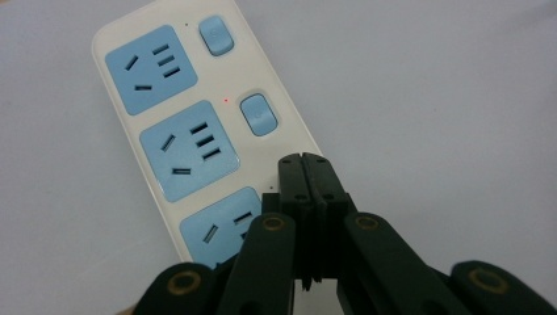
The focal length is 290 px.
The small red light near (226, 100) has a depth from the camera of 0.124 m.
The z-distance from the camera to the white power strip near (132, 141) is 0.123 m.
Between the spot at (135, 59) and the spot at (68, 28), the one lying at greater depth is the spot at (68, 28).
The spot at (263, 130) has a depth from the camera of 0.121 m.
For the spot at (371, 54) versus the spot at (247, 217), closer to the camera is the spot at (247, 217).
